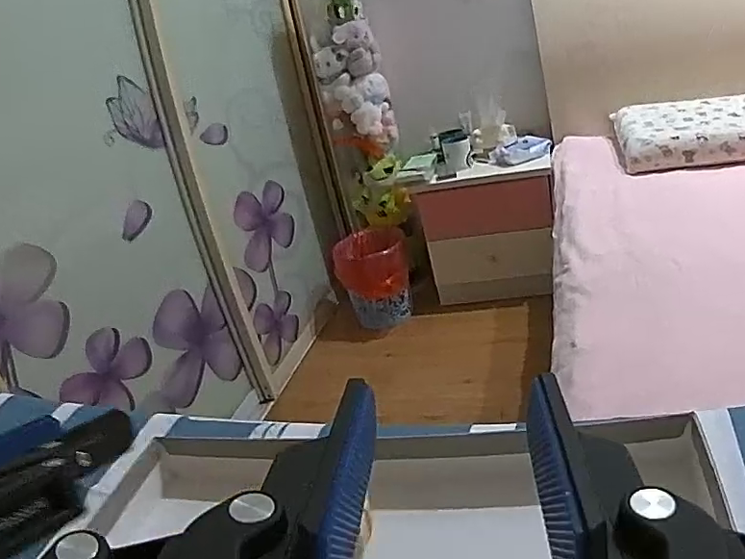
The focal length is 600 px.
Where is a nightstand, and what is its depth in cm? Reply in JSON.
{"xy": [487, 221], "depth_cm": 192.0}
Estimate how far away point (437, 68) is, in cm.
210.9
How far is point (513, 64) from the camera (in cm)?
205.5
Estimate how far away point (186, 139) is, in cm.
143.2
